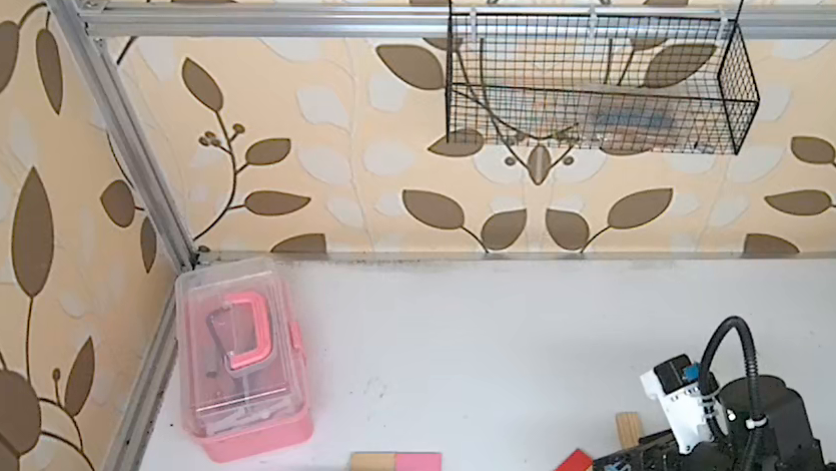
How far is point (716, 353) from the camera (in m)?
0.681
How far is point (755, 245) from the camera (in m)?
1.254
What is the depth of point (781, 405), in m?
0.615
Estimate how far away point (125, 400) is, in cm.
110.9
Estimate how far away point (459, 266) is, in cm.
122.7
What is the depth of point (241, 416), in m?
0.938
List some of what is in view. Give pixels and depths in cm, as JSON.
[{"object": "pink plastic storage box", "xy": [242, 350], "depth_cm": 96.0}]
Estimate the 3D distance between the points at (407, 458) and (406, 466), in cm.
1.1
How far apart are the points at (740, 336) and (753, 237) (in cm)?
68.7
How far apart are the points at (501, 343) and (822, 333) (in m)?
0.557
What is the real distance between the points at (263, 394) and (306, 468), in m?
0.122
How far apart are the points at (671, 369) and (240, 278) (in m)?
0.658
